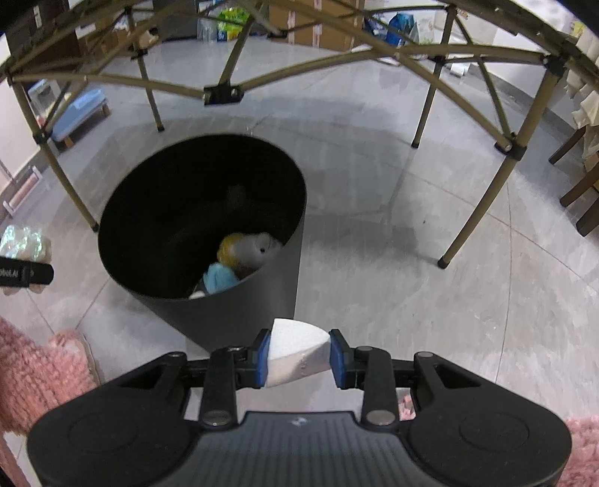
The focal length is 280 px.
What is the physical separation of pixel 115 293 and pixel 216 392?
0.561 metres

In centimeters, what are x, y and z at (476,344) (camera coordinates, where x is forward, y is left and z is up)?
(46.2, -34.8, -14.6)

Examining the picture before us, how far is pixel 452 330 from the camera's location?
47.8 centimetres

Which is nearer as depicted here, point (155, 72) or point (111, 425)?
point (111, 425)

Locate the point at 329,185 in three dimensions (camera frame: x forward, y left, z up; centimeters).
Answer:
(64.6, -6.9, 20.5)

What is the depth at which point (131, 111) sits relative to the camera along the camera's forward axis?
883 mm

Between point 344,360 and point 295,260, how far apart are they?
0.177 m

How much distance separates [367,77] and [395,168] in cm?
70.7

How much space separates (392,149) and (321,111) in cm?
28.4

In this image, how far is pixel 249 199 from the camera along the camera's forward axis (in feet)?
1.275

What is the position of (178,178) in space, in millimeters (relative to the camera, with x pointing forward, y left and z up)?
(331, 163, 123)

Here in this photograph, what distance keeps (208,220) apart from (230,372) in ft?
1.247

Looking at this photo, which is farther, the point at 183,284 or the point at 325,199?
the point at 325,199

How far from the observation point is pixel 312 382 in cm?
43.2

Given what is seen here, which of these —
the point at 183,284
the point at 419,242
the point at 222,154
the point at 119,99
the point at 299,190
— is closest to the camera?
the point at 299,190

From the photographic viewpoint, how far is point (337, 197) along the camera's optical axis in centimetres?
62.7

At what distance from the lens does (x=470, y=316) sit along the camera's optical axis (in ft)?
1.613

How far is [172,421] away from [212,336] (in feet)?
0.827

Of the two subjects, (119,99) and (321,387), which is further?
(119,99)

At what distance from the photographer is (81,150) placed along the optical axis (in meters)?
0.767

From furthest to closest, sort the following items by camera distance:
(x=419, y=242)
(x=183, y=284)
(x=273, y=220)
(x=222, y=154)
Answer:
(x=419, y=242), (x=183, y=284), (x=273, y=220), (x=222, y=154)

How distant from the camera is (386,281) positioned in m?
0.525

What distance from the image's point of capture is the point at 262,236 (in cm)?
40.5
